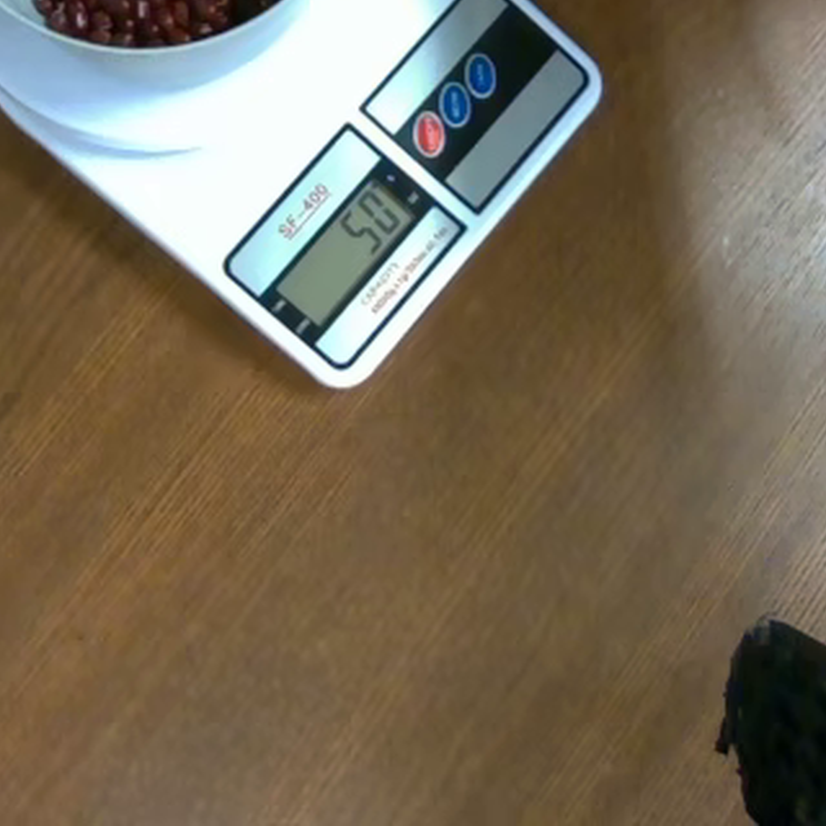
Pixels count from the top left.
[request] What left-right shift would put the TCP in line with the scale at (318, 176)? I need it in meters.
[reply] Left: 0.011 meters.
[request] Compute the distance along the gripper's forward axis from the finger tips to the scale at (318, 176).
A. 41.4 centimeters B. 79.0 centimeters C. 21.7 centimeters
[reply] C
